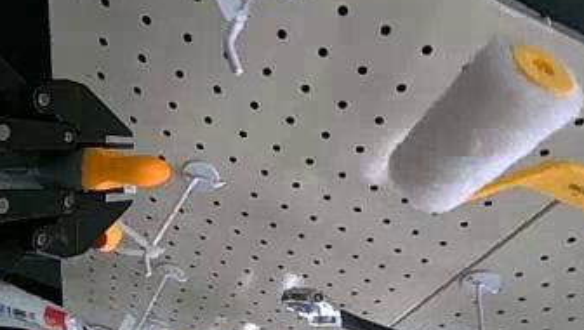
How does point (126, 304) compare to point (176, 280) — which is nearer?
point (176, 280)

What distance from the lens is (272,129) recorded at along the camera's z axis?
289 mm

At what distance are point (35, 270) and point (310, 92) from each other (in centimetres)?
75.0

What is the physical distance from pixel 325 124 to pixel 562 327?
1.123ft

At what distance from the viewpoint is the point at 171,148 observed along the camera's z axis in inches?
12.43

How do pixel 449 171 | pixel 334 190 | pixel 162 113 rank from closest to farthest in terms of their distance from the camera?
pixel 449 171 → pixel 162 113 → pixel 334 190

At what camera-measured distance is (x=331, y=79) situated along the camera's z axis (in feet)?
0.84

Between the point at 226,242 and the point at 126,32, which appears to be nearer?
the point at 126,32

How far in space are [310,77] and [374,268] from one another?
0.21 m

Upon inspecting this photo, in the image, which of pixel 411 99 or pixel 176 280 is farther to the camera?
pixel 176 280

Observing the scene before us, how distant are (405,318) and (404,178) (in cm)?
30.7

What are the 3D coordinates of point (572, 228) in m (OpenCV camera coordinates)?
(0.226, 0.051, 0.304)

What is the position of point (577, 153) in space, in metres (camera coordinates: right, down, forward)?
(0.198, -0.008, 0.262)

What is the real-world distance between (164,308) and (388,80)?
1.379 ft

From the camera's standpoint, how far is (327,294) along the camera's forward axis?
1.373ft

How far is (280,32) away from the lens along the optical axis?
0.809 ft

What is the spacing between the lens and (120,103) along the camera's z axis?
29.5 cm

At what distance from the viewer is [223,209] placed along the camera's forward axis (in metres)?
0.35

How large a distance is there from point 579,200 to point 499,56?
195 millimetres

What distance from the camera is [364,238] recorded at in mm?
350

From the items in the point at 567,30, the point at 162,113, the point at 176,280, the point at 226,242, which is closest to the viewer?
the point at 567,30

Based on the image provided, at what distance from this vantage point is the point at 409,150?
17.7 centimetres

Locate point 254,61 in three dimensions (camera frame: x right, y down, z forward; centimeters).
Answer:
(-2.5, -7.0, 25.6)
